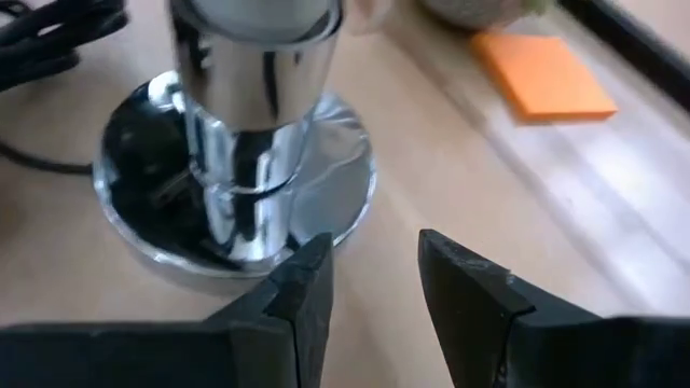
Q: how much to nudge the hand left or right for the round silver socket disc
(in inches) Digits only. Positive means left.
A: 2.9
